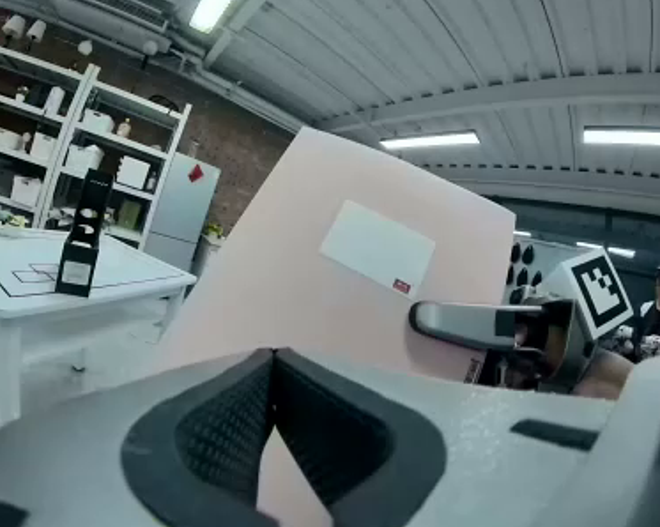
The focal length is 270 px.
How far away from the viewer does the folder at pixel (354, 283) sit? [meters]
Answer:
Approximately 0.217 meters.
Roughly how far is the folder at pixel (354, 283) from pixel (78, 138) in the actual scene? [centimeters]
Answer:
Roughly 334.9 centimeters.
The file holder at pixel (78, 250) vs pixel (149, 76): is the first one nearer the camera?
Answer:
yep
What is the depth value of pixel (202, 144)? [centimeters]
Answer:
It's 286.3 centimeters away.
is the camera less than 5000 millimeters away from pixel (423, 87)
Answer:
yep
